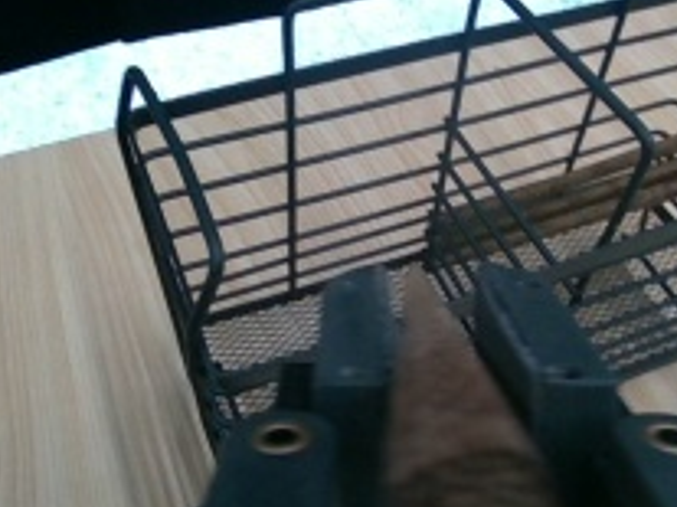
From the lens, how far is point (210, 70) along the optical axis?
1325 mm

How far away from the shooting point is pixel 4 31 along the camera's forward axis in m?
1.056

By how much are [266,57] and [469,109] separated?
1021mm

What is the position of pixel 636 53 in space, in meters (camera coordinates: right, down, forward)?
(0.182, -0.121, 0.430)

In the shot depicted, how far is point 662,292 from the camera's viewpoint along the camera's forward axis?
11.95 inches

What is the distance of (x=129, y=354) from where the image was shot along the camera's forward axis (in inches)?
11.39

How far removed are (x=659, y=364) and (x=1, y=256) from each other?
277 millimetres

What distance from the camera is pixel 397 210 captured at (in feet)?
1.009

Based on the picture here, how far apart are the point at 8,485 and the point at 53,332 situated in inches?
2.57

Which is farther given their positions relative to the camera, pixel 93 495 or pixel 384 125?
pixel 384 125

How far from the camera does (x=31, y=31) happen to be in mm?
1071

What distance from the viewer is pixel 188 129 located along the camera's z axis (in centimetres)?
37.9

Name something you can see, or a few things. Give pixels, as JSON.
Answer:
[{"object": "wire basket", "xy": [495, 188]}]

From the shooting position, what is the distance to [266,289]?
0.985 feet

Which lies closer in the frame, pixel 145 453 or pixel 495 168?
pixel 145 453

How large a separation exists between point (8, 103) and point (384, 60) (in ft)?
4.345

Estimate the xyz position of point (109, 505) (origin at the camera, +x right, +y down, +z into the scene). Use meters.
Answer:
(-0.080, 0.089, 0.249)

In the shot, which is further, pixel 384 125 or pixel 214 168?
pixel 384 125
